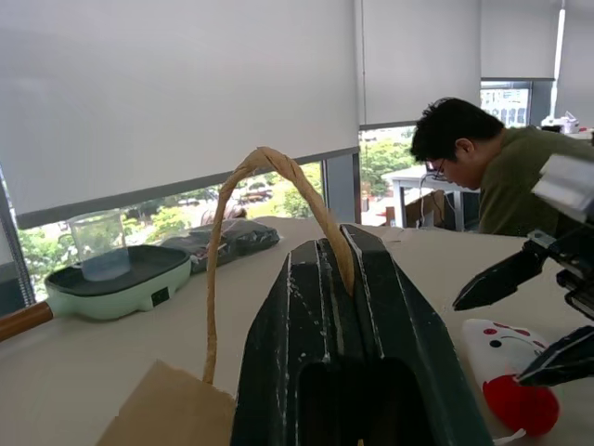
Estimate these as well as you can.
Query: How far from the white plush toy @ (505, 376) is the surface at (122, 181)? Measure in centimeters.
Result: ~80.4 cm
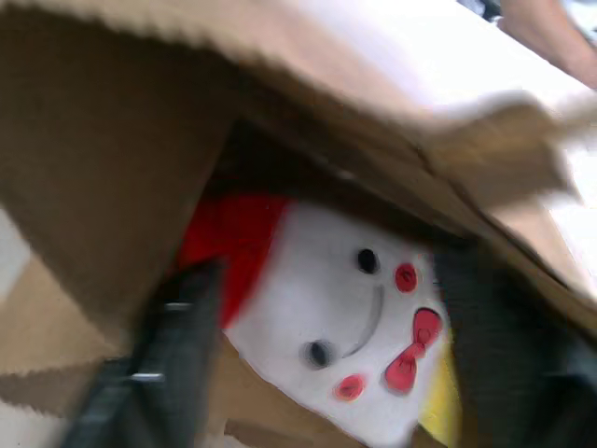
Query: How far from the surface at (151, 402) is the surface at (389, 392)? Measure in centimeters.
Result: ~10.1 cm
